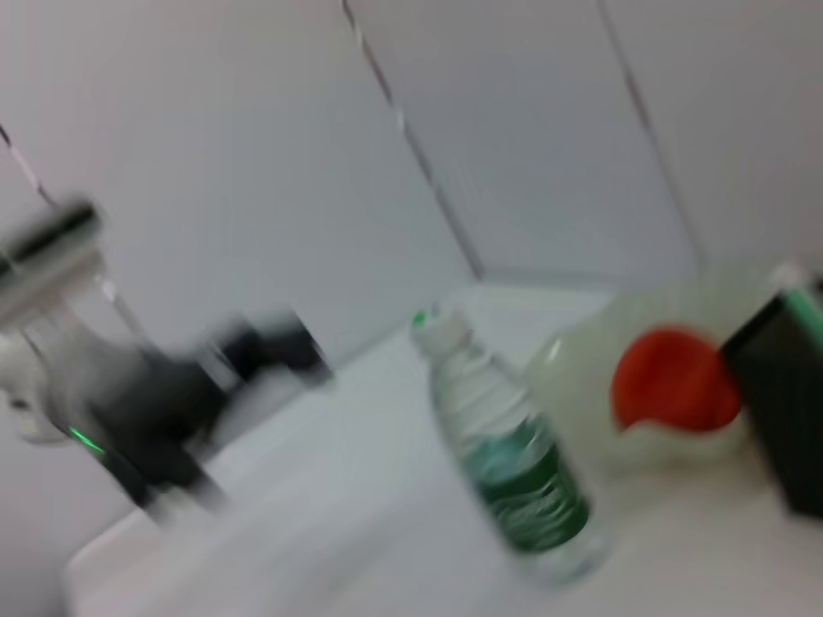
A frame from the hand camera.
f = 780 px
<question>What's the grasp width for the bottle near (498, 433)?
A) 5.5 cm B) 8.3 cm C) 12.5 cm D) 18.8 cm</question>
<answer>A</answer>
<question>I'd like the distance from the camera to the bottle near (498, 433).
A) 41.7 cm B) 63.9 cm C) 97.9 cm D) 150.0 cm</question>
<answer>A</answer>
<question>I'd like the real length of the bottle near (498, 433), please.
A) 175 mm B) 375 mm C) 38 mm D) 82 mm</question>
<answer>A</answer>
